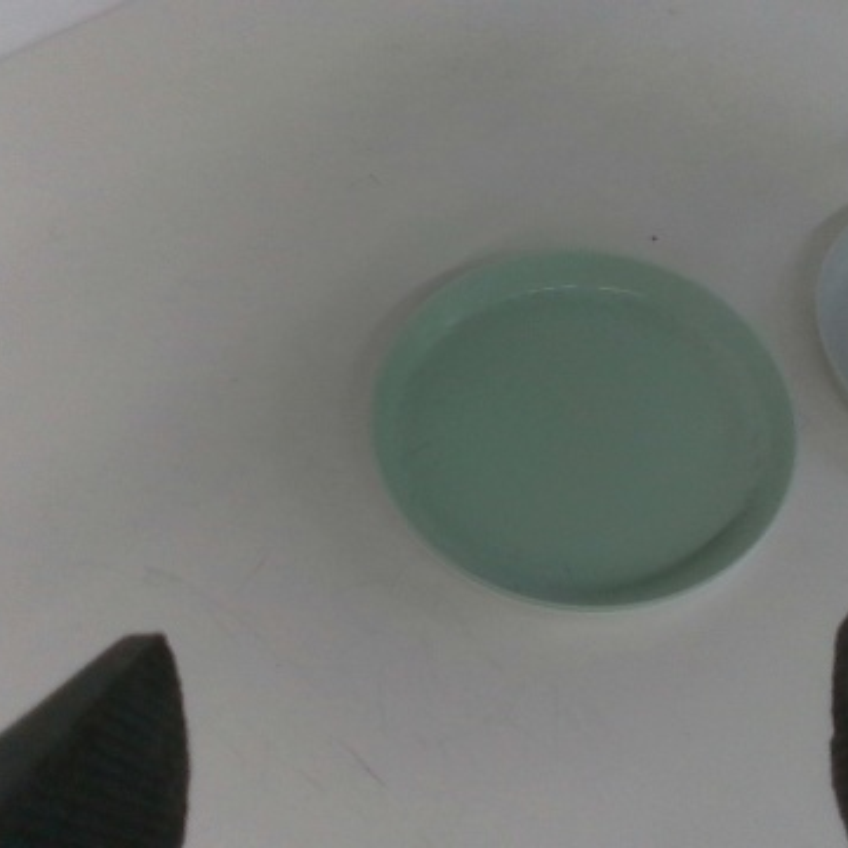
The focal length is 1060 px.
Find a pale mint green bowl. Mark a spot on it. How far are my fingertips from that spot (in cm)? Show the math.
Where the fingertips would meet: at (528, 685), depth: about 11.9 cm
Pale mint green bowl: at (585, 436), depth: about 46.4 cm
Ahead = object depth - fingertip depth = 46.4 - 11.9 = 34.5 cm
Right of the fingertips: about 3.6 cm
Down from the fingertips: about -2.5 cm
Total distance = sqrt(ahead^2 + right^2 + down^2) = sqrt(34.5^2 + 3.6^2 + (-2.5)^2) = 34.8 cm
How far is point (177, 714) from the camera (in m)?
0.116
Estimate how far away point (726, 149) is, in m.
0.577
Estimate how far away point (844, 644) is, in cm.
11.4
